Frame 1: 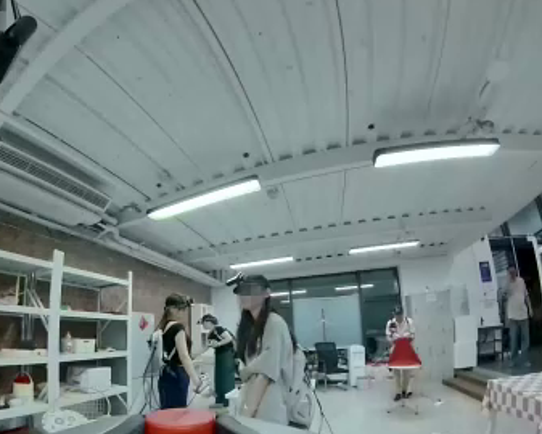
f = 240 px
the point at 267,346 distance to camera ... 1.0 meters
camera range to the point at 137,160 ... 2.2 meters
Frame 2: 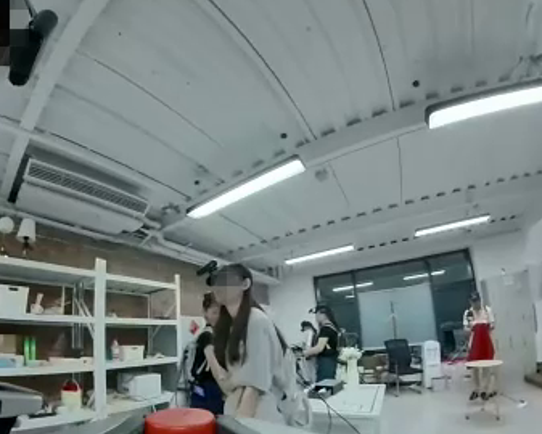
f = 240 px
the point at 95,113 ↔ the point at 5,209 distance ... 1.4 meters
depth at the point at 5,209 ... 1.5 meters
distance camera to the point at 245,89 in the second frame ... 1.8 meters
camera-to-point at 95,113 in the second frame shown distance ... 1.5 meters
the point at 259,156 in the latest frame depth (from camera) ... 2.5 meters
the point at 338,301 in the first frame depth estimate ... 5.1 meters
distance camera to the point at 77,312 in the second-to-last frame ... 1.6 meters
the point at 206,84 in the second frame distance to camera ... 1.7 meters
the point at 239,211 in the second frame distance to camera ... 3.4 meters
